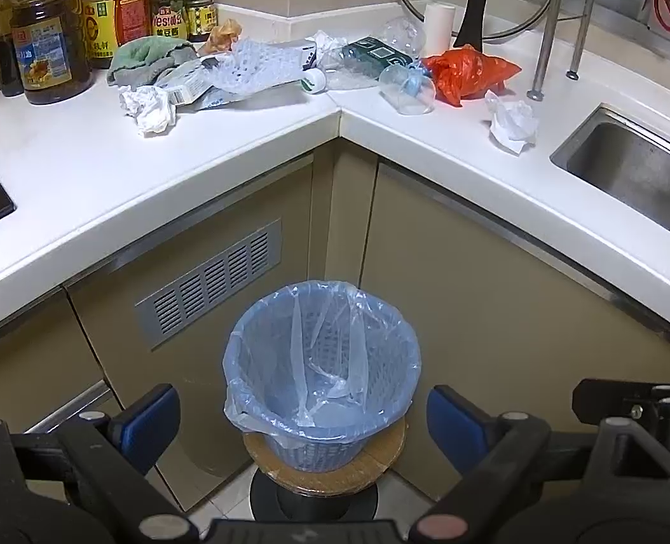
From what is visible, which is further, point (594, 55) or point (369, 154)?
point (594, 55)

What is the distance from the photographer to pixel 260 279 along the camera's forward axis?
663 mm

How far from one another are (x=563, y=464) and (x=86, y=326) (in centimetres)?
47.7

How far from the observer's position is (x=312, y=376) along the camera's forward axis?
0.742 meters

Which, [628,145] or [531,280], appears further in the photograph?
[628,145]

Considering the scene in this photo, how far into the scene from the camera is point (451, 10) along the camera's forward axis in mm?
648

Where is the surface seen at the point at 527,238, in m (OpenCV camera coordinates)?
(0.211, -0.037, 0.490)

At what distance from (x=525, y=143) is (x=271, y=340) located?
0.435 meters

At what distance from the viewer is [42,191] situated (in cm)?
41.0

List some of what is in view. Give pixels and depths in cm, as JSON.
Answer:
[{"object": "red bag", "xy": [469, 72], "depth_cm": 59.5}]

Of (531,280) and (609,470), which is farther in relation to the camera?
(531,280)

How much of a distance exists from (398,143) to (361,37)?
0.421 metres

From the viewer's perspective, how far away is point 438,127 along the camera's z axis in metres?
0.548

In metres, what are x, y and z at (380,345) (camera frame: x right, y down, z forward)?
(0.064, 0.102, 0.658)

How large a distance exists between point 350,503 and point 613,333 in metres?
0.749

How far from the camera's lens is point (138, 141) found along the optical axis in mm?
484

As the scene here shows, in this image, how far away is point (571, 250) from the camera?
0.441 meters

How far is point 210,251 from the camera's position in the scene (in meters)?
0.551
